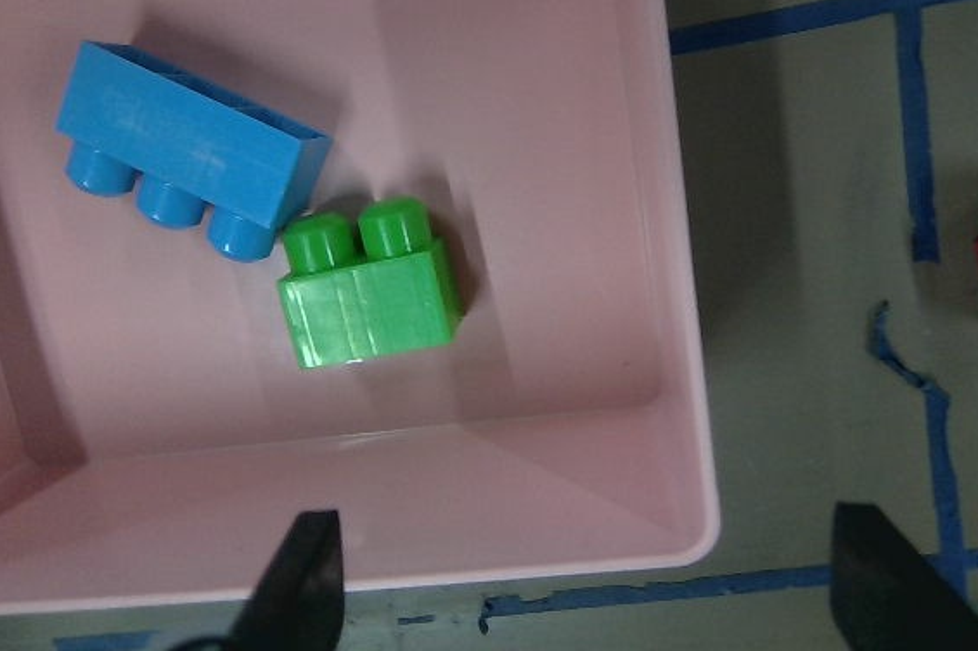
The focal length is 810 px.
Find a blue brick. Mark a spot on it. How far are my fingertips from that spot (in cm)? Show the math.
Where the fingertips would meet: at (582, 525), depth ≈ 16.0 cm
Blue brick: at (135, 115), depth ≈ 30.6 cm
Ahead = object depth - fingertip depth = 30.6 - 16.0 = 14.6 cm
Right of the fingertips ≈ -15.9 cm
Down from the fingertips ≈ -10.3 cm
Total distance = √(ahead² + right² + down²) = √(14.6² + (-15.9)² + (-10.3)²) = 23.9 cm
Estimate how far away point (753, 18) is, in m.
0.31
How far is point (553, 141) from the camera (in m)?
0.33
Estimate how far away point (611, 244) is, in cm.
33.2
